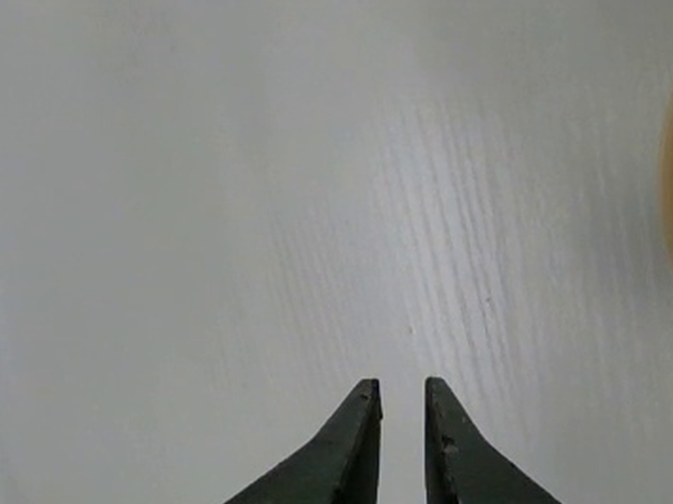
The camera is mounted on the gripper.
distance from camera to the spot at <399, 374> (cm) = 24.1
the spot at <406, 93> camera distance (cm) = 21.4
Euclidean distance the spot at <203, 281> to the spot at <4, 228> (cm) = 14.3
depth to the spot at <581, 23> (cm) = 17.7
nearest to cam (the spot at <4, 228>|the spot at <446, 415>) = spot at <446, 415>
